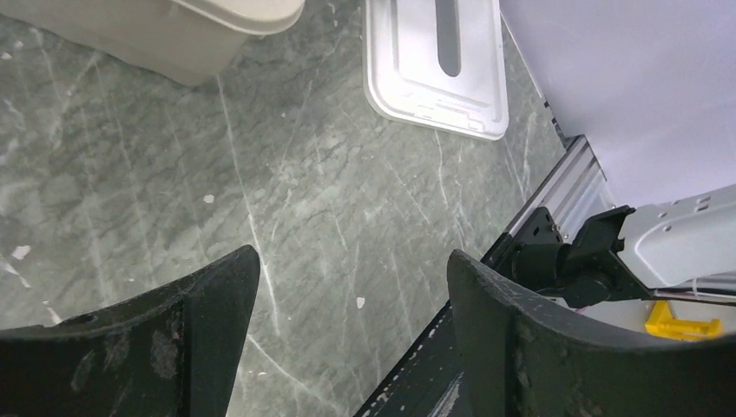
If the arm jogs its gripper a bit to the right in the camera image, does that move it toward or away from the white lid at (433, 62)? Toward
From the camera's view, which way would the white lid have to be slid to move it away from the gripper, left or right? Right
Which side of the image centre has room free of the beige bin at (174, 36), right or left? Right
